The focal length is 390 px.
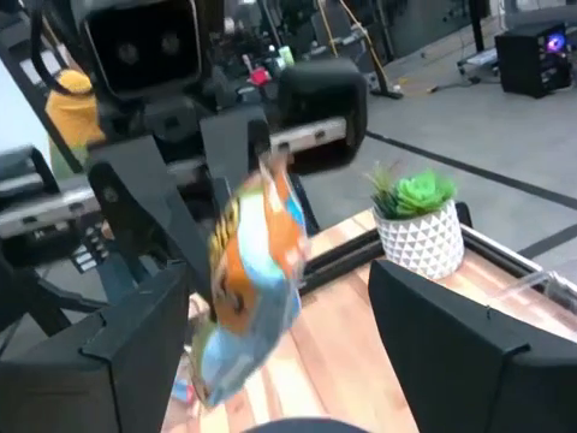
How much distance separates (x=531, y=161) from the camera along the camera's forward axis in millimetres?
2440

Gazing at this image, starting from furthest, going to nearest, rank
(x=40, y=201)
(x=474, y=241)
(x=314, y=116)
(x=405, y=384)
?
(x=474, y=241) > (x=314, y=116) > (x=40, y=201) > (x=405, y=384)

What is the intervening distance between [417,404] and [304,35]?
466.1cm

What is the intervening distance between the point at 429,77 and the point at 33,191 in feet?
16.104

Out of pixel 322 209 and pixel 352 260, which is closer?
pixel 352 260

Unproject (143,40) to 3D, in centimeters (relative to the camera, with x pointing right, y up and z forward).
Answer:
(-5.8, 7.1, 15.1)

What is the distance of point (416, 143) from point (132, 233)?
11.005ft

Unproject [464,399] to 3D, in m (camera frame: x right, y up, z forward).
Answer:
(0.031, -0.032, 0.072)

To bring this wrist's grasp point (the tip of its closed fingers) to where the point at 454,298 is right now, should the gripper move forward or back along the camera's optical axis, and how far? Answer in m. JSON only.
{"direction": "back", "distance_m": 0.024}

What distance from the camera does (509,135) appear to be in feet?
9.268

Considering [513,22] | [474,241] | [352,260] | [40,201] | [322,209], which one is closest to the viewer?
[40,201]

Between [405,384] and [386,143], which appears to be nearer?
[405,384]

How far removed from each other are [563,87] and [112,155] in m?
3.819

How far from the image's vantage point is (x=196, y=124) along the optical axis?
16.3cm

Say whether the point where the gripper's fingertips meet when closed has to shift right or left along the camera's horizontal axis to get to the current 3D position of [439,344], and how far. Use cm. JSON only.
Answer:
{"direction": "right", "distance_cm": 2.9}

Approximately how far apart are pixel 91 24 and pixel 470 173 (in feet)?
8.948

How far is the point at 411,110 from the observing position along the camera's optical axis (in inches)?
156.93

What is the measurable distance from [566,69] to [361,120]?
3.696 m

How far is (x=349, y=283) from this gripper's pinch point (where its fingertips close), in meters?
0.664

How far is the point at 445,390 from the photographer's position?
0.077 metres

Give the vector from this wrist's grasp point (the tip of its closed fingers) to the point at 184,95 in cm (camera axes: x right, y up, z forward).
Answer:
(-4.6, 7.1, 6.0)

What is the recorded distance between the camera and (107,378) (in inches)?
2.09

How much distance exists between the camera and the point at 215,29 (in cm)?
16.2

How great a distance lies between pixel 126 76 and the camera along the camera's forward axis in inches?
6.23

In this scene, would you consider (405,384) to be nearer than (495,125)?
Yes

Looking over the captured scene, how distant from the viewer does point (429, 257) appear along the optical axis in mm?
663

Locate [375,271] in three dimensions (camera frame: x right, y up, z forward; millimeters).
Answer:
(22, -14, 105)
